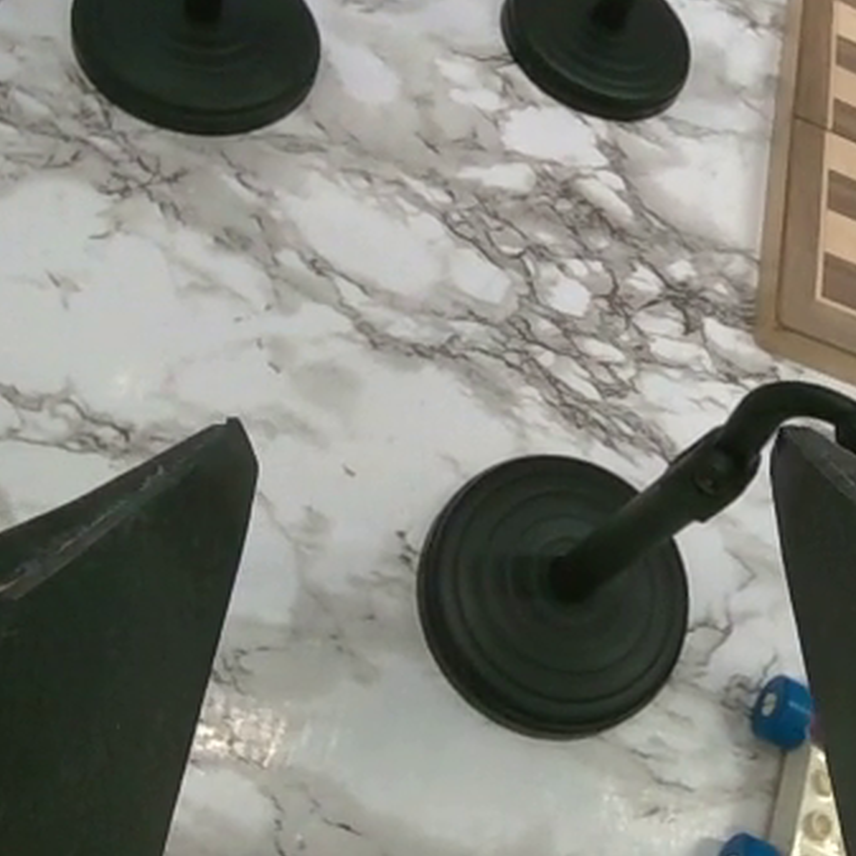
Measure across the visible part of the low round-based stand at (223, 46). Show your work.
Real span ≈ 10.9 cm
Edge pixels: (75, 8), (315, 70)
Span in the image = √((315 − 75)² + (70 − 8)²) = 248 px
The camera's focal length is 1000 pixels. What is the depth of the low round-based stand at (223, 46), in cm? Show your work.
Depth = focal length × real span / span in the image = 1000 × 10.9 / 248 = 44.0 cm
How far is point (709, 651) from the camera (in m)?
0.418
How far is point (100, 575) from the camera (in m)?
0.101
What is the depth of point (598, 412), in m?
0.456
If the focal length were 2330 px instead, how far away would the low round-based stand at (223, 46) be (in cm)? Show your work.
Depth = focal length × real span / span in the image = 2330 × 10.9 / 248 = 102.4 cm
